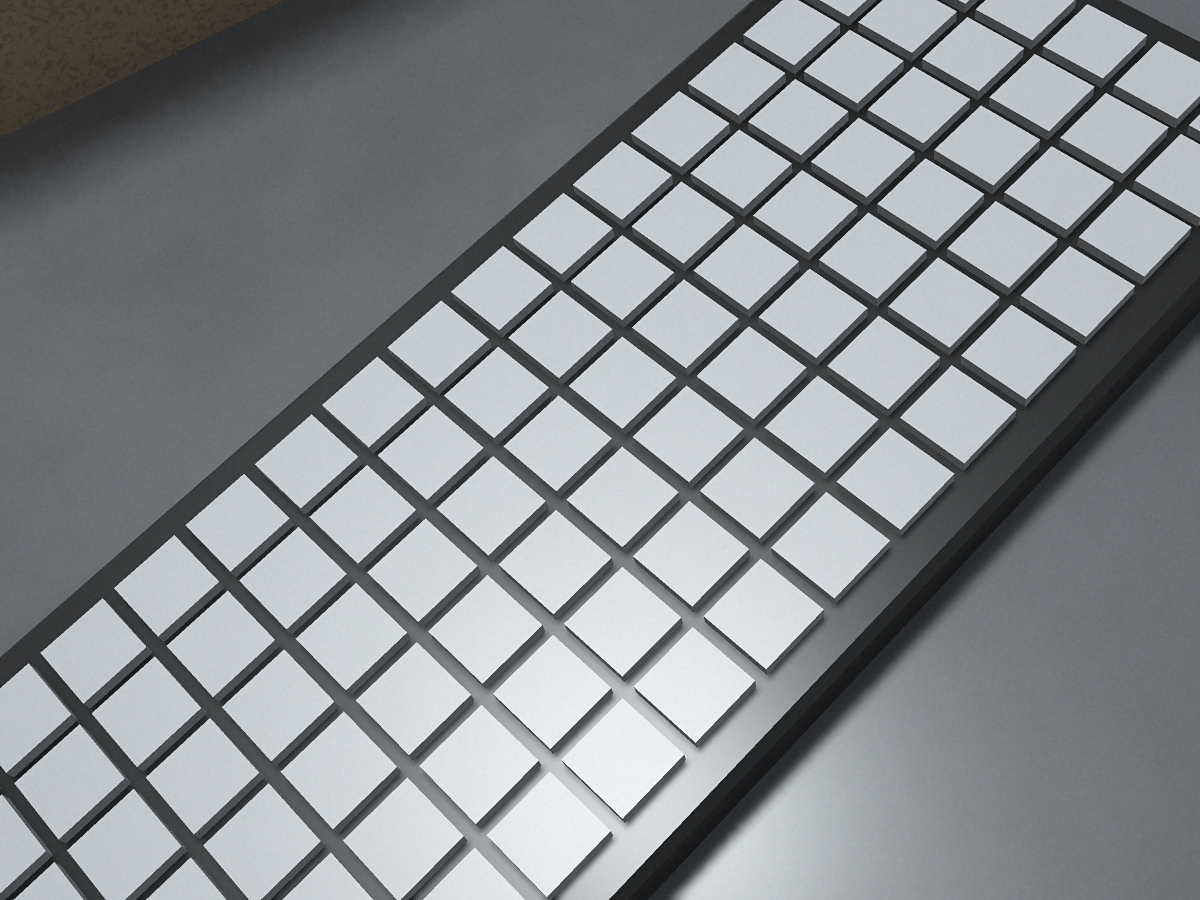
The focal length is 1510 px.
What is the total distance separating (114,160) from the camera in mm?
393

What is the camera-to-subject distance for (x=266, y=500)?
1.033 feet

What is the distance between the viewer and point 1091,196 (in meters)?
0.320

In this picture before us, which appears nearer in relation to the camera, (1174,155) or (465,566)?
(465,566)

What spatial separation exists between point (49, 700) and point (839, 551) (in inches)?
6.23

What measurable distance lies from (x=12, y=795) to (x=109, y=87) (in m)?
0.200

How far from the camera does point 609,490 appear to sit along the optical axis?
30.3cm

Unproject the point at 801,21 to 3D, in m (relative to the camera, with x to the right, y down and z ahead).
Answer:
(0.048, -0.101, 0.357)

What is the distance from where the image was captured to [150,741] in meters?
0.292

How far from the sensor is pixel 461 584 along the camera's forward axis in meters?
0.299

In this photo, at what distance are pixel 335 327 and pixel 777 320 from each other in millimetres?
107

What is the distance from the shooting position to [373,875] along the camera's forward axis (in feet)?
0.904

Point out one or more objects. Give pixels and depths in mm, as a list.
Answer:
- keyboard (626, 474): 304 mm

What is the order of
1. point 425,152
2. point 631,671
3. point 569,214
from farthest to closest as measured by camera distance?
1. point 425,152
2. point 569,214
3. point 631,671

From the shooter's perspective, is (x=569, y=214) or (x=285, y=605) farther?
(x=569, y=214)

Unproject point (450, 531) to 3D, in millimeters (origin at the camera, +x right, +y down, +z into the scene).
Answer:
(-30, 17, 308)

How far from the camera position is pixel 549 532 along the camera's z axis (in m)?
0.301

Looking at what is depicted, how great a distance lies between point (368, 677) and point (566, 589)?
0.042m
